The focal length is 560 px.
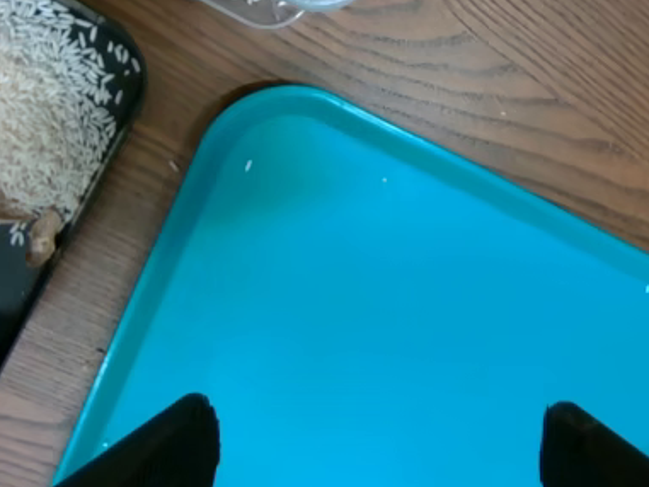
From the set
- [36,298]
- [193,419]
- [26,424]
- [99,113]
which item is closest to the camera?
[193,419]

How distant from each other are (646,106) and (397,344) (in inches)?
7.77

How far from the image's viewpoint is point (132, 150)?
0.273 metres

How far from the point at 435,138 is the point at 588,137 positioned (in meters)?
0.091

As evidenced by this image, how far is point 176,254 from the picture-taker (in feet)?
0.933

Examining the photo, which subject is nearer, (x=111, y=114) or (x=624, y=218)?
(x=111, y=114)

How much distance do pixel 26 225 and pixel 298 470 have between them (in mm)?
201

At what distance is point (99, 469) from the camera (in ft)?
0.229

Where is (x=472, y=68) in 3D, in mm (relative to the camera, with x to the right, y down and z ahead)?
(77, -91, 278)

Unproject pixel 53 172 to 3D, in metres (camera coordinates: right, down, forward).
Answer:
(-0.124, -0.033, 0.268)

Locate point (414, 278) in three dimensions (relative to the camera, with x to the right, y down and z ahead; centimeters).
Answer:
(5.1, 1.9, 30.7)

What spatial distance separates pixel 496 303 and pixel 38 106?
25.5 centimetres

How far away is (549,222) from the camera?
0.301 meters

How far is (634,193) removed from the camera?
1.021 feet

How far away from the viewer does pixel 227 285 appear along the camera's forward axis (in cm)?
29.6

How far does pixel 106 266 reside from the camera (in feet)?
0.948

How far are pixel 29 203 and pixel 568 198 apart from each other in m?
0.280

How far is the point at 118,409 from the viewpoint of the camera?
31.1 centimetres

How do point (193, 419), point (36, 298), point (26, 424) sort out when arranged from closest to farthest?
point (193, 419) → point (36, 298) → point (26, 424)

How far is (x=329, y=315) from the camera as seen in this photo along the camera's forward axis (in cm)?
30.8

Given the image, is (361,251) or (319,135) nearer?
(319,135)

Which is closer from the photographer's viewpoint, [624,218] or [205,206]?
[205,206]

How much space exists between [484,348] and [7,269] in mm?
257
